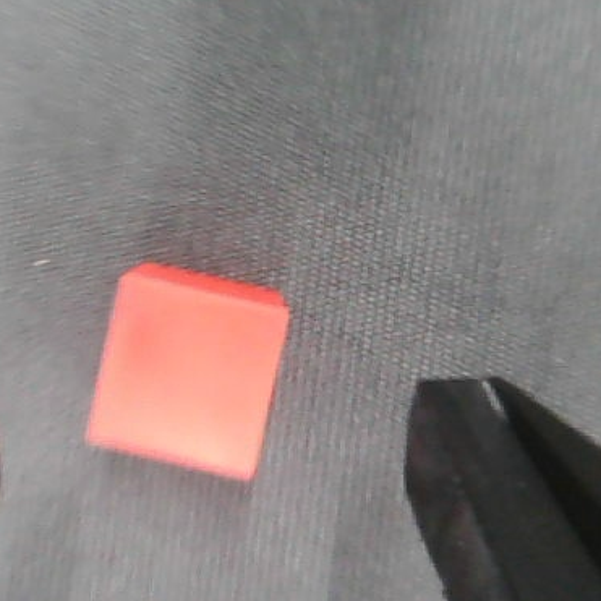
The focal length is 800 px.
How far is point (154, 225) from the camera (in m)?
0.193
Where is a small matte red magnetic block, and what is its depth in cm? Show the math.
Pixel: (195, 339)
Edges: (103, 350), (273, 388)
Size in pixels = √((273 - 103)² + (388 - 350)²) = 174 px
True size ≈ 3.6 cm
Distance = focal length · true size / size in pixels = 800 · 3.6 / 174 = 16.6 cm
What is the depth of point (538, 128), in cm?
18.9
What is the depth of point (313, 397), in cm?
19.1
